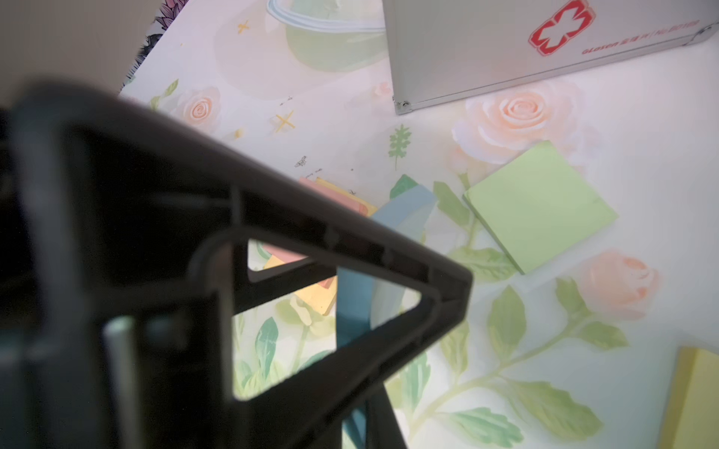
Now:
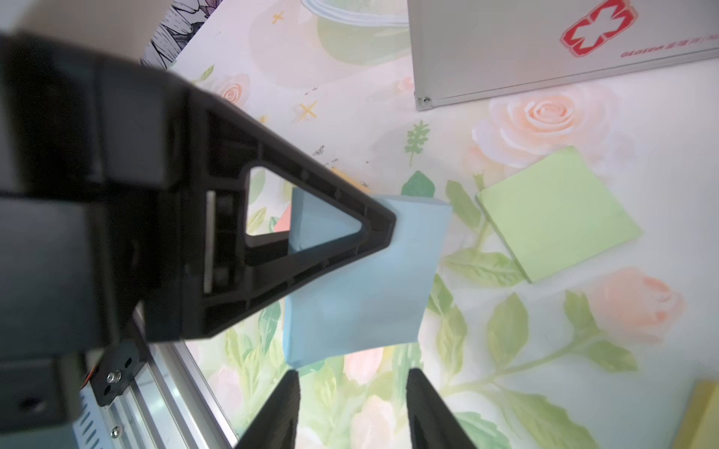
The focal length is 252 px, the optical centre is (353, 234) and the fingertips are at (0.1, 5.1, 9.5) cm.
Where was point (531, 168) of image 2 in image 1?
[511, 164]
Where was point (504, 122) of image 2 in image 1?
[482, 121]
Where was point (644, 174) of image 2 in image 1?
[614, 162]
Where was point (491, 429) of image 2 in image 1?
[502, 422]
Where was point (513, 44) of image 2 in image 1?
[485, 46]
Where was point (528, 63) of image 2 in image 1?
[499, 64]
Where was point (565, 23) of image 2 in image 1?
[532, 25]
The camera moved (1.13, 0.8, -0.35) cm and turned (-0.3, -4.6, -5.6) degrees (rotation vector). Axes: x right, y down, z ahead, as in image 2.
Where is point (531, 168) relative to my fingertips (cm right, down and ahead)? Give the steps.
Same point in image 1: (511, 164)
Lens distortion: small
Without the rotation = (511, 164) rotated by (0.3, 4.6, 5.6) degrees = (548, 176)
Disparity in x = 548 - 531 = 17 px
Pixels from centre = 548 - 353 = 195 px
Depth = (focal length × move right - pixels from centre × move ahead) / disparity = (252 × 1.13 - 195 × (-0.35)) / 17 = (284.76 - (-68.25)) / 17 = 353.01 / 17 = 20.8 cm
Right of the camera ≈ 14.8 cm
Down from the camera ≈ -5.1 cm
Offset = (right, down, depth) - fingertips = (14.8, -5.1, 20.8) - (0.1, 5.1, 9.5) = (14.7, -10.2, 11.3) cm
Is that point where the fingertips would close? no
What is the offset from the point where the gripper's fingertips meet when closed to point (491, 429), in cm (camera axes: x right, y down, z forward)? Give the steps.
Same point in image 1: (502, 422)
Lens distortion: small
Without the rotation = (502, 422) rotated by (0.3, 4.6, 5.6) degrees = (510, 445)
Disparity in x = 510 - 491 = 19 px
Pixels from centre = 510 - 353 = 157 px
Depth = (focal length × move right - pixels from centre × move ahead) / disparity = (252 × 1.13 - 157 × (-0.35)) / 19 = (284.76 - (-54.95)) / 19 = 339.71 / 19 = 17.9 cm
Right of the camera ≈ 9.9 cm
Down from the camera ≈ 13.0 cm
Offset = (right, down, depth) - fingertips = (9.9, 13.0, 17.9) - (0.1, 5.1, 9.5) = (9.8, 7.9, 8.4) cm
Is that point where the fingertips would close? no
